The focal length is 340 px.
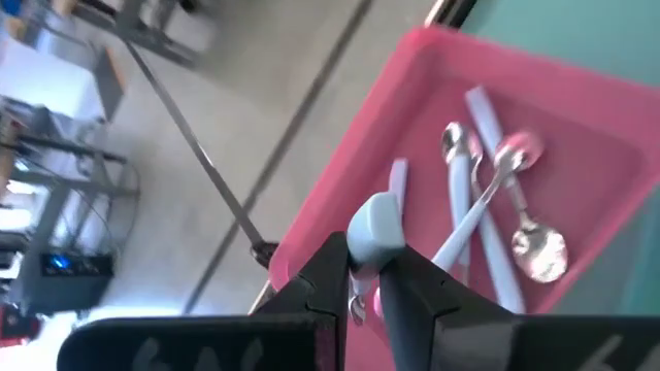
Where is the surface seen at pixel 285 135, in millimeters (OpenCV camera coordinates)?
(-246, -274, 1724)

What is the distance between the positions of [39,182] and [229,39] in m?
1.662

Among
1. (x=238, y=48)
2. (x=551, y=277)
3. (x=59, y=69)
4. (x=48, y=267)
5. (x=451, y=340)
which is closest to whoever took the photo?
(x=451, y=340)

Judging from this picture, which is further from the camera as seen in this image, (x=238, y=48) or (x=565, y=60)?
(x=238, y=48)

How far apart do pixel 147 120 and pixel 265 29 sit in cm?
150.9

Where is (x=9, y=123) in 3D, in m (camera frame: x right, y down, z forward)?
(-2.402, -0.486, 2.459)

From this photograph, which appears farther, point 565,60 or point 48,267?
point 48,267

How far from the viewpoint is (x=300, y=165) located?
161.1 cm

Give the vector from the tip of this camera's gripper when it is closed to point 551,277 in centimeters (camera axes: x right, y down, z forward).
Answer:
(13.7, 4.1, 11.4)

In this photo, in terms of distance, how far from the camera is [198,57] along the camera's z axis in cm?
248.0

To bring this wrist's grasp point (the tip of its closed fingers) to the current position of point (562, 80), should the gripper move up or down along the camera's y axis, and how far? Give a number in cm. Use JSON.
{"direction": "up", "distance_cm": 8.6}

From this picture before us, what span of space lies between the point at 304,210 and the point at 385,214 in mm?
225

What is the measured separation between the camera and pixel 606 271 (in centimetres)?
20.8

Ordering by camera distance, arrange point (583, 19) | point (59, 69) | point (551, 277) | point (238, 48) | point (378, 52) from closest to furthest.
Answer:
point (551, 277) → point (583, 19) → point (378, 52) → point (238, 48) → point (59, 69)

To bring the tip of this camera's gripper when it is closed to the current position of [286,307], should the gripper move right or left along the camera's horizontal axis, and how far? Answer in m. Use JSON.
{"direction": "left", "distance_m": 0.019}

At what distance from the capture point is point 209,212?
6.689 feet

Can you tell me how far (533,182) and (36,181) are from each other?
118.60 inches

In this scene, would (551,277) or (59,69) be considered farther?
(59,69)

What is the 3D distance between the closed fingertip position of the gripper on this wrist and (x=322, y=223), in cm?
21.1

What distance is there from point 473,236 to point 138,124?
10.943 feet

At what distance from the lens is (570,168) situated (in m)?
0.232

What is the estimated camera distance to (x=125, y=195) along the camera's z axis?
2778mm

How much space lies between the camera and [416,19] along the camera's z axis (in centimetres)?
133.5

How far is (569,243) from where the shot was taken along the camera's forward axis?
22.5 cm

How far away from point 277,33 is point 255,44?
0.206m

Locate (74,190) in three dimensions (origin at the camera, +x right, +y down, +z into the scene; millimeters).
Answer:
(-1930, 12, 2469)

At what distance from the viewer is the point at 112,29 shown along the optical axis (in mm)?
2188
